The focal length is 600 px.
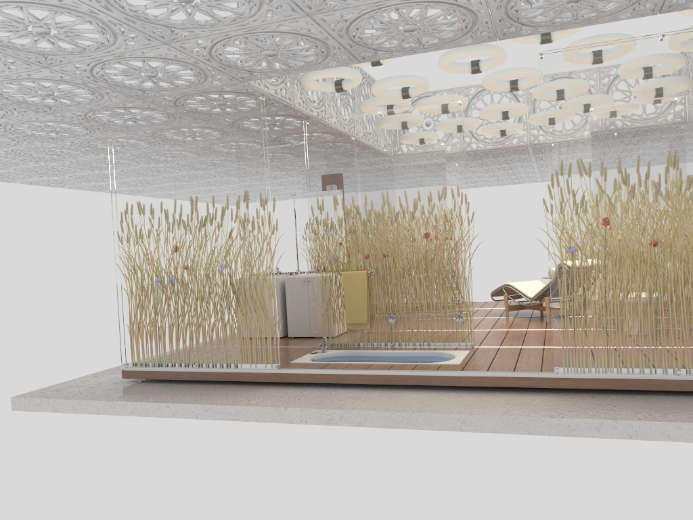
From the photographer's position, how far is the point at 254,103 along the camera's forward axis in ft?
18.7

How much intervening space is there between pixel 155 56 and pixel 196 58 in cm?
33

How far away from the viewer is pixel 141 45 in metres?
4.71

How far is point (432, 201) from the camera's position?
6.42 meters

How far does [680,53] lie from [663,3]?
0.39 meters

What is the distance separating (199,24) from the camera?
434 centimetres

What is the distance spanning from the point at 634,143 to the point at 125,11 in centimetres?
384

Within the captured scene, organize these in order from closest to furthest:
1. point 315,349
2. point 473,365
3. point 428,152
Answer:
point 473,365 < point 428,152 < point 315,349

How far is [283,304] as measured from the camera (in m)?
7.88

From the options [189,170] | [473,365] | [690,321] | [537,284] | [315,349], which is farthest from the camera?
[537,284]

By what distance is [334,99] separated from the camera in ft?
27.4

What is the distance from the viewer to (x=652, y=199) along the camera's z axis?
4.60 metres

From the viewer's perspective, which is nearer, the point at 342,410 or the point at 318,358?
the point at 342,410

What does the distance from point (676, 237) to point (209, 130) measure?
4204 millimetres

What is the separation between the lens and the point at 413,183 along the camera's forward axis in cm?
648

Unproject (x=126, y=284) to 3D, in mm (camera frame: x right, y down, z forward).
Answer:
(-2293, 257, 6247)

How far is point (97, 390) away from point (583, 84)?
5.30 metres

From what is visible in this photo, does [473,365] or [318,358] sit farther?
[318,358]

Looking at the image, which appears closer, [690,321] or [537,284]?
[690,321]

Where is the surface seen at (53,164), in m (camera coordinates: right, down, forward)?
(-4.84, -1.58, 9.93)

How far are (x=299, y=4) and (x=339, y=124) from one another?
2658 mm

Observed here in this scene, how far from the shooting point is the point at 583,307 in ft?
15.7

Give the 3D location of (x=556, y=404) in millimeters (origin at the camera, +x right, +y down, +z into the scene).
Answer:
(1605, 1103, 4583)
